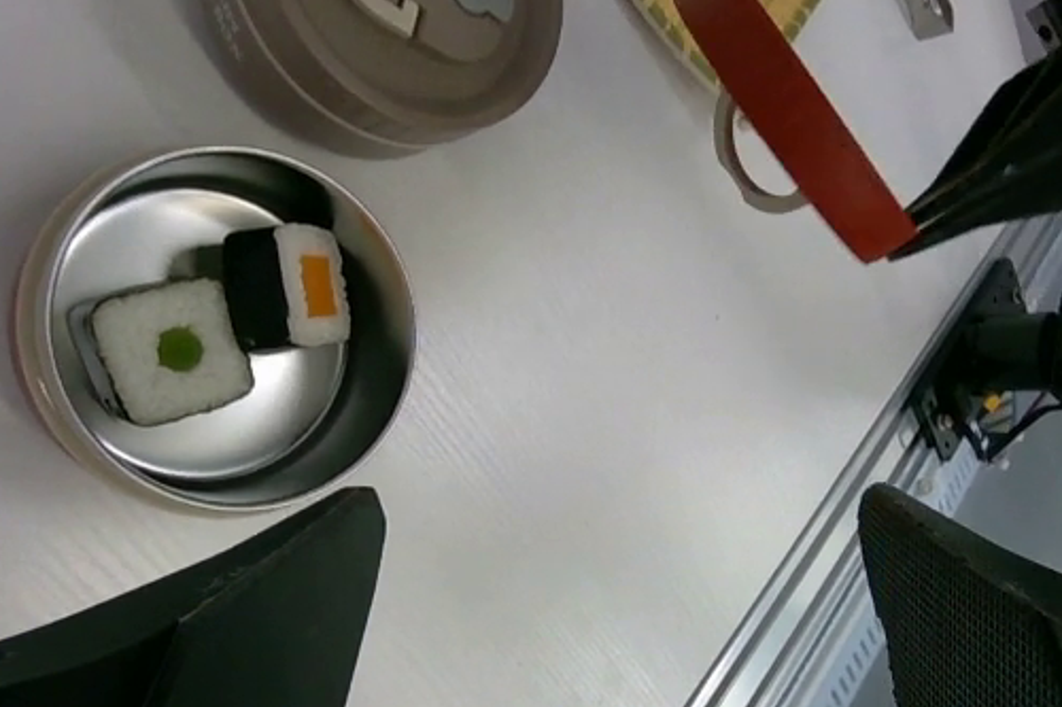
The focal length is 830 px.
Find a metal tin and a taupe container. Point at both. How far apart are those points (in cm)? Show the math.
Metal tin: pixel (151, 219), depth: about 26.6 cm
Taupe container: pixel (349, 37), depth: about 26.2 cm
Offset across the image: about 8.7 cm
Depth offset = 26.6 - 26.2 = 0.4 cm
Straight-line distance = sqrt(offset across the image^2 + depth offset^2) = sqrt(8.7^2 + 0.4^2) = 8.7 cm
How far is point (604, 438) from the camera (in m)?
0.414
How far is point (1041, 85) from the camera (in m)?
0.269
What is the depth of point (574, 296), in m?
0.400
